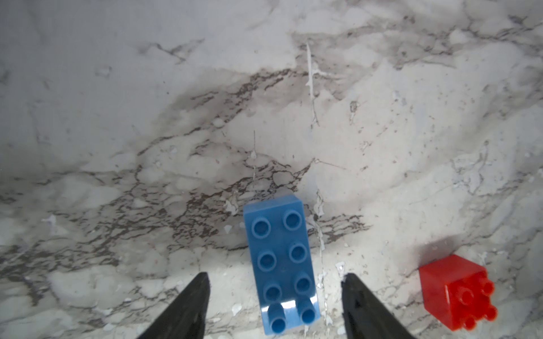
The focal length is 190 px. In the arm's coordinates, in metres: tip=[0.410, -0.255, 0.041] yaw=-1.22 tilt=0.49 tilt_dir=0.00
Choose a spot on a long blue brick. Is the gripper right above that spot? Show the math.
Long blue brick: pixel (280, 264)
Spot straight below the gripper: (274, 280)
Error right in the picture ≈ 0.004 m
Error up in the picture ≈ 0.007 m
Picture right, in the arm's axes = (cos(yaw), sin(yaw)) = (cos(-1.22), sin(-1.22)) = (0.344, -0.939)
Picture up, in the arm's axes = (-sin(yaw), cos(yaw)) = (0.939, 0.344)
Move = error right × picture right + error up × picture up = 0.004 × (0.344, -0.939) + 0.007 × (0.939, 0.344) = (0.008, -0.001) m
New position = tip + move = (0.410, -0.255) + (0.008, -0.001) = (0.418, -0.256) m
Distance to move = √(0.008² + (-0.001)²) = 0.008 m
Lined up (within 0.02 m)? 0.008 < 0.02, so yes
